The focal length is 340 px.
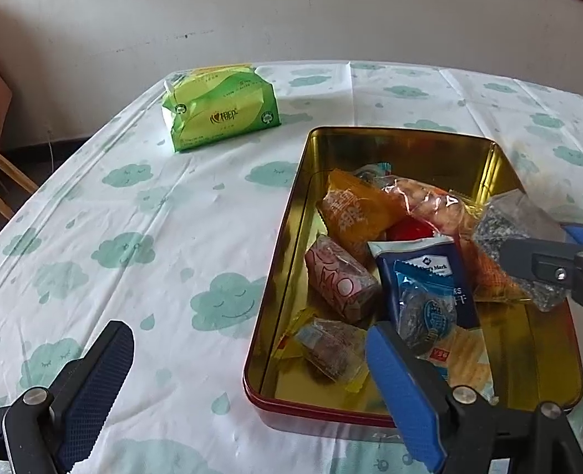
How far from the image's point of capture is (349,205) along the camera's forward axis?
23.4 centimetres

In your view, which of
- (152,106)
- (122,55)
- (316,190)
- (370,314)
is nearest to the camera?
(370,314)

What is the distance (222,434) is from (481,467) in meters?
0.154

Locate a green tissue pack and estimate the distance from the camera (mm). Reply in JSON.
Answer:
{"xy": [220, 111], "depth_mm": 372}

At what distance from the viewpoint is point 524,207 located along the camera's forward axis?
0.150 m

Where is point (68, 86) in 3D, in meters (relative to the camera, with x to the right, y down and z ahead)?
(-1.167, -0.817, 1.410)

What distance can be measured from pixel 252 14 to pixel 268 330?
1271 millimetres

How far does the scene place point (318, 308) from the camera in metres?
0.222

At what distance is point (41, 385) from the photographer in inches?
7.26

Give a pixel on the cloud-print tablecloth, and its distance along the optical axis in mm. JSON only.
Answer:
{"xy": [141, 244], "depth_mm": 281}

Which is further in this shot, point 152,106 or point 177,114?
point 152,106

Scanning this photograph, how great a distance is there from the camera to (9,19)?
110.5 centimetres

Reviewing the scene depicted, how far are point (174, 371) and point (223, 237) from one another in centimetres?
12.0

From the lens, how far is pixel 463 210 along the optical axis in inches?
7.88

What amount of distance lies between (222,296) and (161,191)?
0.159 m

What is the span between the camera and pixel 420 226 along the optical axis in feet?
0.727

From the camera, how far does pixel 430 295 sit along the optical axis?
0.565 feet

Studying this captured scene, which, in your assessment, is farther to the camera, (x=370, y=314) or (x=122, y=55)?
(x=122, y=55)

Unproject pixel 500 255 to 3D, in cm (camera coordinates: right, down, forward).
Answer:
(10.6, 0.9, 14.9)
